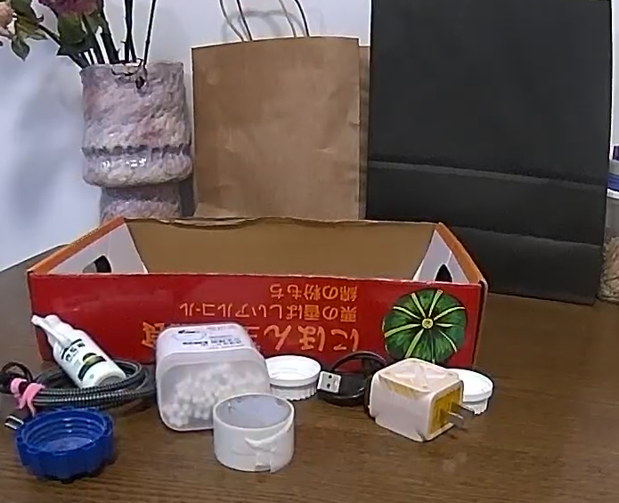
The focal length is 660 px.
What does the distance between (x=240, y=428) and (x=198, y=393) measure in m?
0.05

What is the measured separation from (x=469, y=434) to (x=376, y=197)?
35.9 centimetres

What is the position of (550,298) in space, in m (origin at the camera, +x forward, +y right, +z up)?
(0.668, 0.255, -0.040)

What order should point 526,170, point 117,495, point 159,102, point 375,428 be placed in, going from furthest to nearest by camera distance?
point 159,102 > point 526,170 > point 375,428 > point 117,495

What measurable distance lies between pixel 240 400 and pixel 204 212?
0.47 meters

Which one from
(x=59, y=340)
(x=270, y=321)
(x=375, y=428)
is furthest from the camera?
(x=270, y=321)

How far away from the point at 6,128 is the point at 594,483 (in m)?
0.90

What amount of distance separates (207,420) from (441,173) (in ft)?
1.33

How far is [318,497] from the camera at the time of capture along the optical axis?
312mm

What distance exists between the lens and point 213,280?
44.9 cm

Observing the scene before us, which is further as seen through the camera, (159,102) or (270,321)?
(159,102)

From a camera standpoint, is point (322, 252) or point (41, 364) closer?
point (41, 364)

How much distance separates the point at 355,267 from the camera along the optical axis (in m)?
0.67

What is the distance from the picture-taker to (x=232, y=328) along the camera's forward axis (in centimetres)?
42.8

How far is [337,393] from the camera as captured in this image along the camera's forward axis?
41.2cm

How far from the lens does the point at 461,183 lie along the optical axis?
67.3 cm

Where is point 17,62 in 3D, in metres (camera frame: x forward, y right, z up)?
(0.882, -0.413, 0.296)

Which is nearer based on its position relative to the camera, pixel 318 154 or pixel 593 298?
pixel 593 298

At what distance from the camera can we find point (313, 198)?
2.468 ft

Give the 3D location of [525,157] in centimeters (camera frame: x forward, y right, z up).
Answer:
(65.2, 21.9, 10.3)

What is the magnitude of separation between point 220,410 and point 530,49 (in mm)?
492

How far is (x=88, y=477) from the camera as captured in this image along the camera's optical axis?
321 mm

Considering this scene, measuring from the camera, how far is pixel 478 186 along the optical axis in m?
0.67
